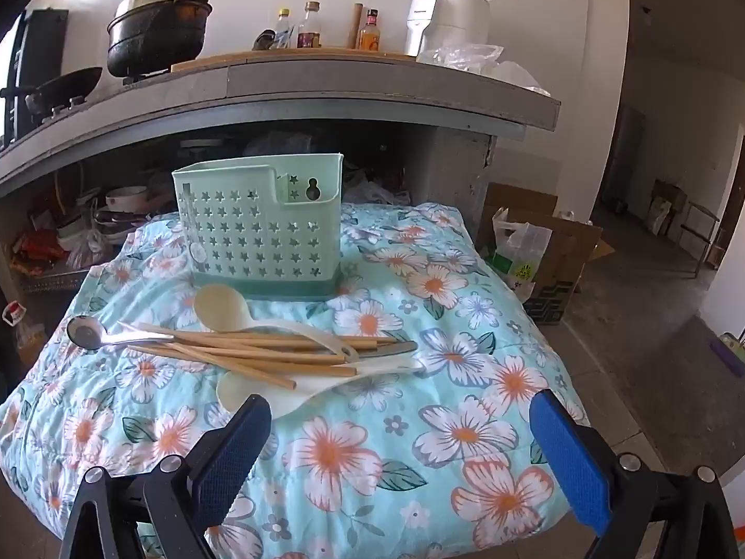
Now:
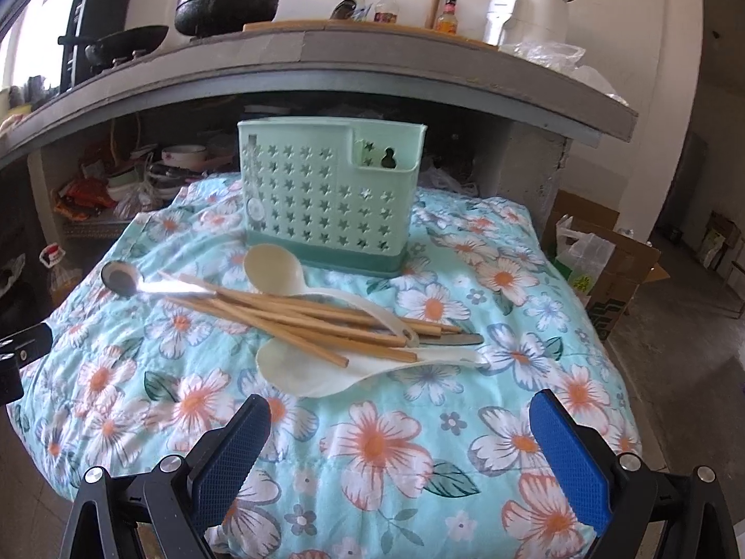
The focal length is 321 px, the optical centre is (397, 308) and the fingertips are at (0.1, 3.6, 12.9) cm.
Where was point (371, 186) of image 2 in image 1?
[298, 219]
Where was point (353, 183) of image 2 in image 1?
[280, 219]
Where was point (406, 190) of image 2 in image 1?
[330, 218]
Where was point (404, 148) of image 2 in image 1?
[325, 177]
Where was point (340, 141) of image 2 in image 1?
[264, 181]
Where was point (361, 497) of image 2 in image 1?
[323, 501]
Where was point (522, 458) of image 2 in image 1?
[463, 448]
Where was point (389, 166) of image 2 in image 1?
[313, 196]
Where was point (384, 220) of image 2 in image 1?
[313, 248]
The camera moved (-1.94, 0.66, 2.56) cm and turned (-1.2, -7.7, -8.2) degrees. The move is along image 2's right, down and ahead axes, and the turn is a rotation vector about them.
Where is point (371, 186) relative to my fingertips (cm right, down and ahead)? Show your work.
Match in image 1: (298, 219)
Lens distortion: small
Corrected for the turn = (298, 219) rotated by (1.2, 7.7, 8.2) degrees = (357, 204)
Parallax in y = 204 - 186 = 18 px
Pixels from centre = 204 - 308 = -104 px
Depth = (focal length × move down - pixels from centre × move ahead) / parallax = (321 × 0.66 - (-104) × 2.56) / 18 = (211.86 - (-266.24)) / 18 = 478.1 / 18 = 26.6 cm
Right of the camera ≈ -2.2 cm
Down from the camera ≈ -10.6 cm
From the fingertips = (right, down, depth) - fingertips = (-2.2, -10.6, 26.6) - (0.1, 3.6, 12.9) = (-2.3, -14.2, 13.7) cm
Between the fingers? no
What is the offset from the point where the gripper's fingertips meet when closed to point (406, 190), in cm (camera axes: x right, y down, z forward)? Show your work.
Match in image 1: (330, 218)
Lens distortion: too large to triangulate
Estimated depth ≈ 26.3 cm
Right of the camera ≈ 0.7 cm
Down from the camera ≈ -10.1 cm
From the fingertips = (right, down, depth) - fingertips = (0.7, -10.1, 26.3) - (0.1, 3.6, 12.9) = (0.6, -13.7, 13.4) cm
Between the fingers? no
